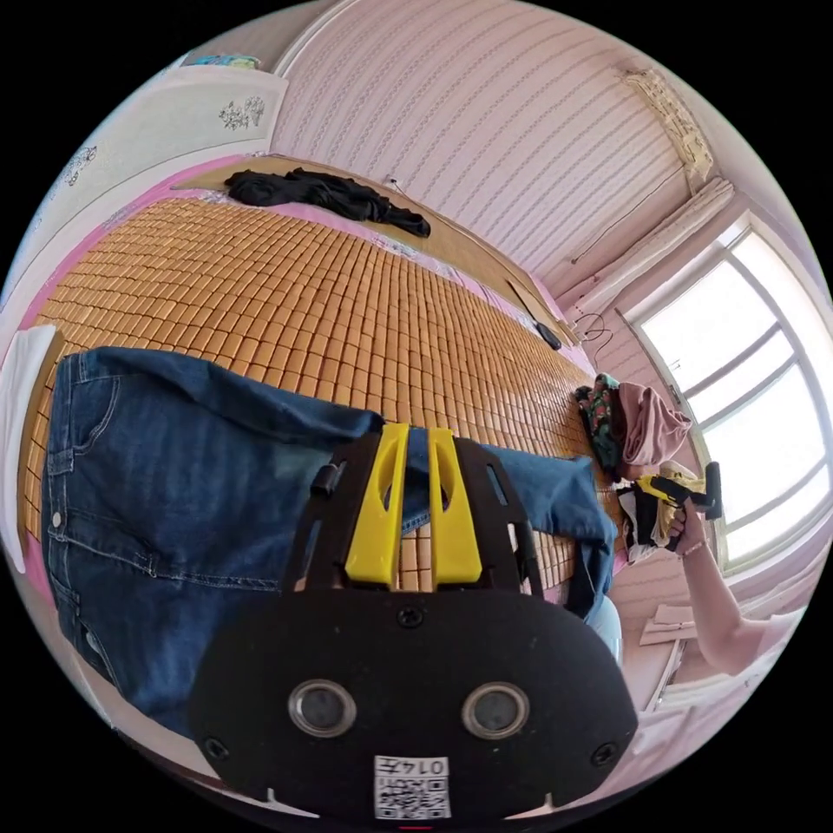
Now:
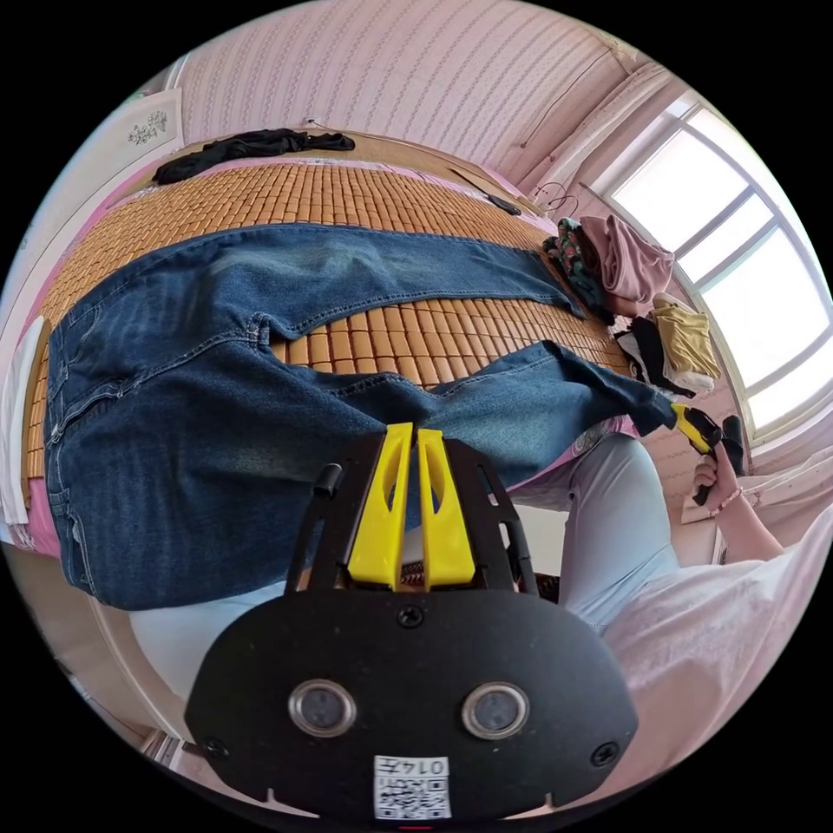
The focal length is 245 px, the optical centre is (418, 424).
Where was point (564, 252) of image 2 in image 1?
[594, 410]
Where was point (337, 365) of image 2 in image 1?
[403, 579]
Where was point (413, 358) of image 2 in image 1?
hidden
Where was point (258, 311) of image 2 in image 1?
hidden
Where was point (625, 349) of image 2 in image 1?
[623, 507]
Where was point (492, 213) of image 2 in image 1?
[538, 347]
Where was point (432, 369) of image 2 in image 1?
hidden
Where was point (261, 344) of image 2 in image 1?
hidden
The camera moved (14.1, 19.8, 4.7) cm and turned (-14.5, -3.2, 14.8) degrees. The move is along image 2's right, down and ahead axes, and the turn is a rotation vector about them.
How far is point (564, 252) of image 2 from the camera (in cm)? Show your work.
Match in image 1: (594, 410)
Lens distortion: too large to triangulate
Depth by eye ≈ 67.6 cm
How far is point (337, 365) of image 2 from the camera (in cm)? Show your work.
Match in image 1: (403, 579)
Lens distortion: too large to triangulate
Depth by eye ≈ 28.8 cm
